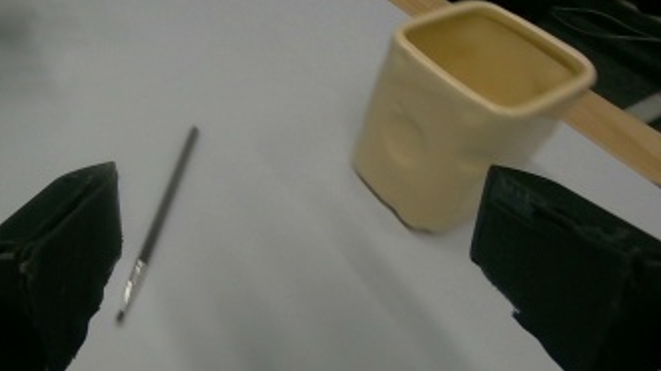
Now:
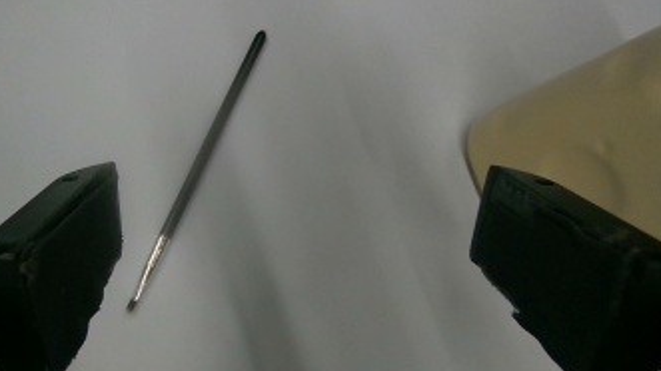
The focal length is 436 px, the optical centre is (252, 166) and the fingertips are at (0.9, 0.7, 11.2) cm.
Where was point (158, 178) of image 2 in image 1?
[132, 218]
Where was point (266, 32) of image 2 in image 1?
[198, 127]
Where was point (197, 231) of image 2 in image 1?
[168, 260]
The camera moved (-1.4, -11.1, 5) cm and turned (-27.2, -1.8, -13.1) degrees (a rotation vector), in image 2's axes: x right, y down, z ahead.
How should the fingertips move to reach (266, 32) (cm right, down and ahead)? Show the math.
Same point in image 1: (198, 127)
Lens distortion: small
With the camera's turn undone = (198, 127) rotated by (27.2, 1.8, 13.1) degrees = (242, -120)
Parallax in y = -120 - 32 = -152 px
Pixels from centre = -120 - 166 = -286 px
Depth = (focal length * move down - pixels from centre * move ahead) / parallax = (436 * (-11.1) - (-286) * 5) / (-152) = (-4839.6 - (-1430)) / (-152) = -3409.6 / (-152) = 22.4 cm
Right of the camera = (x - centre x) * depth / focal length = (266 - 252) * 22.4 / 436 = 0.7 cm
Down from the camera = (y - centre y) * depth / focal length = (32 - 166) * 22.4 / 436 = -6.9 cm
Offset = (right, down, depth) - fingertips = (0.7, -6.9, 22.4) - (0.9, 0.7, 11.2) = (-0.2, -7.6, 11.2) cm
Between the fingers? no
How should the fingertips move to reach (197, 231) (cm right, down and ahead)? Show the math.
Same point in image 1: (168, 260)
Lens distortion: small
With the camera's turn undone = (168, 260) rotated by (27.2, 1.8, 13.1) degrees = (185, 30)
Parallax in y = 30 - 231 = -201 px
Pixels from centre = 30 - 166 = -136 px
Depth = (focal length * move down - pixels from centre * move ahead) / parallax = (436 * (-11.1) - (-136) * 5) / (-201) = (-4839.6 - (-680)) / (-201) = -4159.6 / (-201) = 20.7 cm
Right of the camera = (x - centre x) * depth / focal length = (197 - 252) * 20.7 / 436 = -2.6 cm
Down from the camera = (y - centre y) * depth / focal length = (231 - 166) * 20.7 / 436 = 3.1 cm
Offset = (right, down, depth) - fingertips = (-2.6, 3.1, 20.7) - (0.9, 0.7, 11.2) = (-3.5, 2.4, 9.5) cm
Between the fingers? no
